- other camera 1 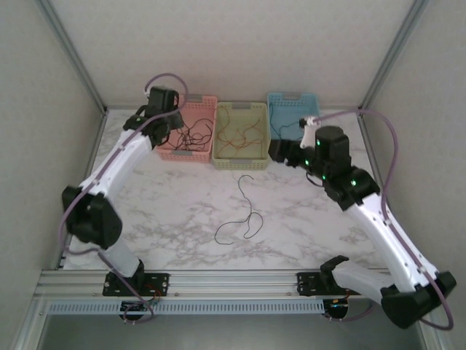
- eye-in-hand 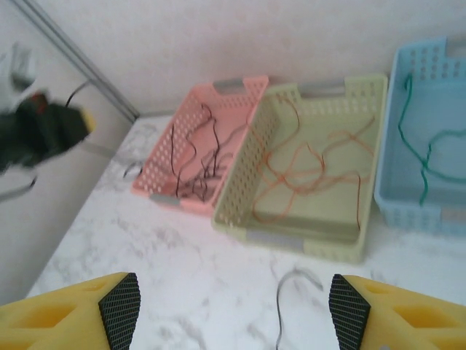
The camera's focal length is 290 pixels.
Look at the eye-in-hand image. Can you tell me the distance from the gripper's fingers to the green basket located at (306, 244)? Roughly 26.6 centimetres
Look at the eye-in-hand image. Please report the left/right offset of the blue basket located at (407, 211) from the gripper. 19.3 centimetres right
